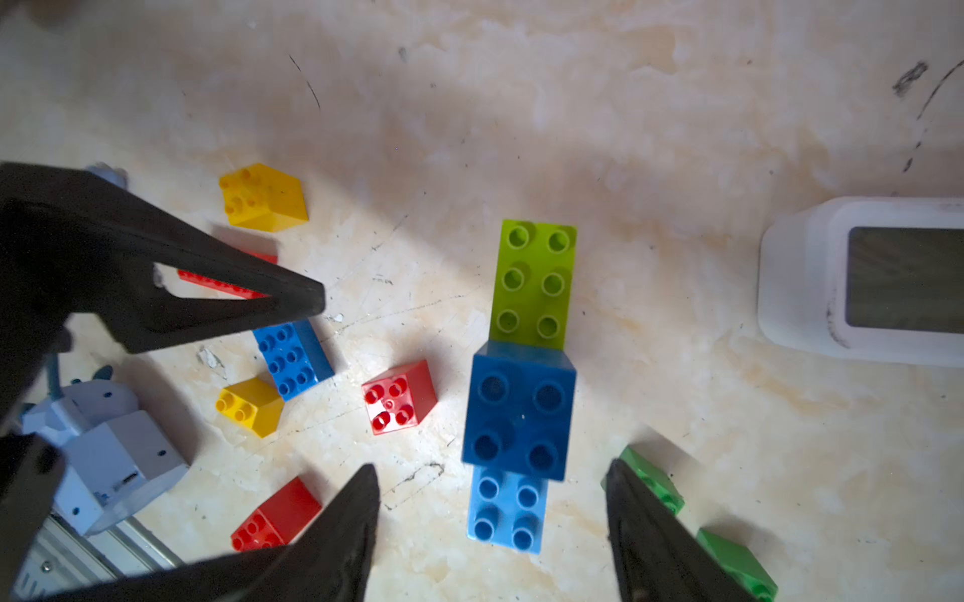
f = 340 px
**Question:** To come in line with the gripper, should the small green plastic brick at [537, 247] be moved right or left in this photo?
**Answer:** left

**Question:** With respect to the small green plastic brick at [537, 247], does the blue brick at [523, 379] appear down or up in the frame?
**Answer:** down

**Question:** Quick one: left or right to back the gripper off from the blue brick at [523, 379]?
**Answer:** left

